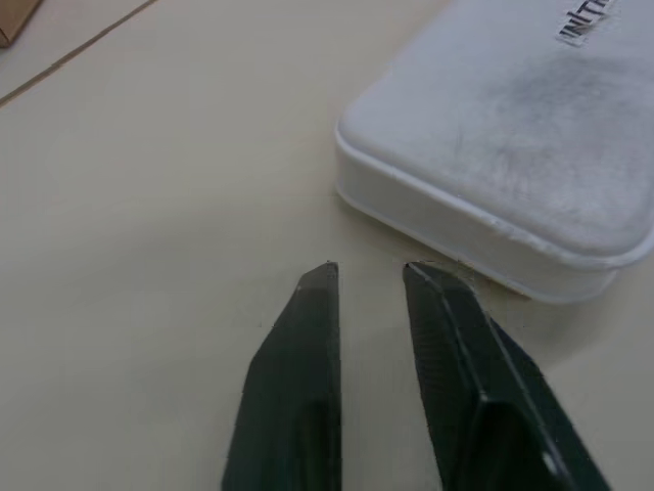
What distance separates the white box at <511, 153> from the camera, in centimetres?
9.4 cm
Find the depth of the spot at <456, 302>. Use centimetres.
7.1 cm
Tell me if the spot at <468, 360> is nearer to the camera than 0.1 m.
yes
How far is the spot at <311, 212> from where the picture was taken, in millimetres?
125 mm
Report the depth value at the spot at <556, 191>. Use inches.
3.5 in
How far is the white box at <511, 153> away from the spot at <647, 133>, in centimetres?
3.4 cm
